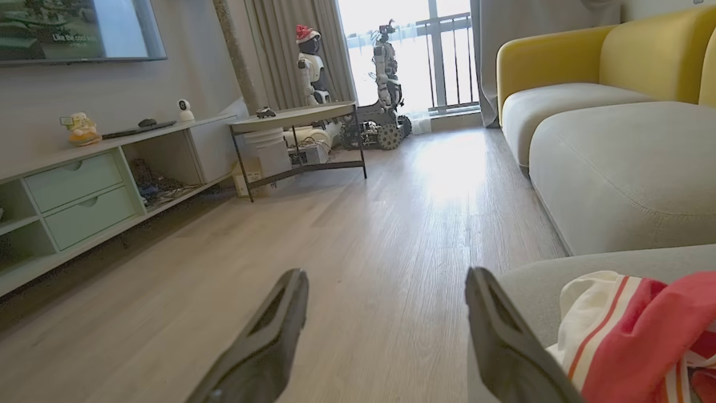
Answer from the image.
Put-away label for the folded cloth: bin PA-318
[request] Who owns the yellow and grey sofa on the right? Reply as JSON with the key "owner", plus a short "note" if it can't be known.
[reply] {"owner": null, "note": "The photo can't show who owns the sofa."}
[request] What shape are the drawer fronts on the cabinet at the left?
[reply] The drawer fronts are rectangular.
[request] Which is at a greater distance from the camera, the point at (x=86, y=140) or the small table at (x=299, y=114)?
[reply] The small table at (x=299, y=114)
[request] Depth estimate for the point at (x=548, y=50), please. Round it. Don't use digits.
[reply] Two hundred fifty-four centimetres
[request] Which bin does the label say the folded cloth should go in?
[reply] The label says it should go in bin PA-318.
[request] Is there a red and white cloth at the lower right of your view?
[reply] Yes, there is.
